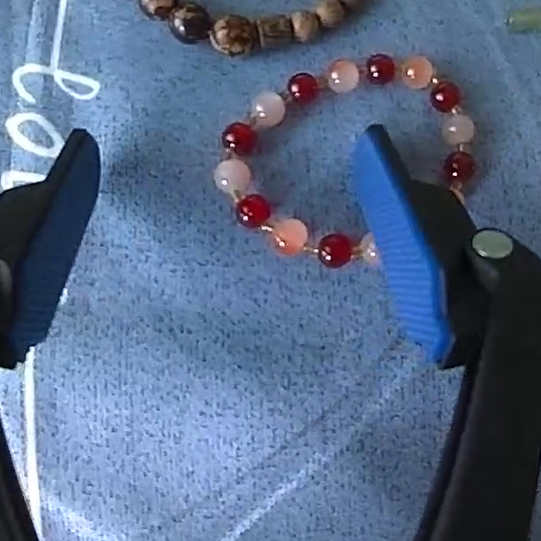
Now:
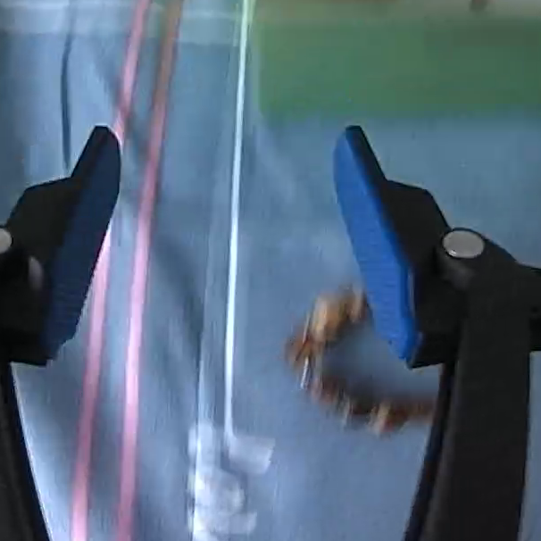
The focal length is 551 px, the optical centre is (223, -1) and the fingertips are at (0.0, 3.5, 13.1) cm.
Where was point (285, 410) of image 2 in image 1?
[117, 37]
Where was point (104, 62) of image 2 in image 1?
out of view
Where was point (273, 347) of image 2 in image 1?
out of view
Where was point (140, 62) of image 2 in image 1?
out of view
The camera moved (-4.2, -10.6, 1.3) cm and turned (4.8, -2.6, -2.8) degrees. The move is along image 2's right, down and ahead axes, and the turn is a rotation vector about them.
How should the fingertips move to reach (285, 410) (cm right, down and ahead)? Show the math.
Match in image 1: (117, 37)
Lens distortion: too large to triangulate
Depth by eye ≈ 13.4 cm
Right of the camera ≈ 1.9 cm
Down from the camera ≈ 12.7 cm
From the fingertips = (right, down, depth) − fingertips = (1.9, 12.7, 13.4) − (0.0, 3.5, 13.1) = (1.9, 9.2, 0.3) cm
Between the fingers? no
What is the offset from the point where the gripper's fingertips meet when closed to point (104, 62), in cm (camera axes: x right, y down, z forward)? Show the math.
Match in image 1: out of view, so can't triangulate
Depth by eye ≈ 22.2 cm
Right of the camera = (x − centre x) × depth ÷ focal length = (104 − 223) × 22.2 ÷ 551 = -4.8 cm
Down from the camera = (y − centre y) × depth ÷ focal length = (62 − (-1)) × 22.2 ÷ 551 = 2.5 cm
From the fingertips = (right, down, depth) − fingertips = (-4.8, 2.5, 22.2) − (0.0, 3.5, 13.1) = (-4.8, -1.0, 9.1) cm
Between the fingers? no
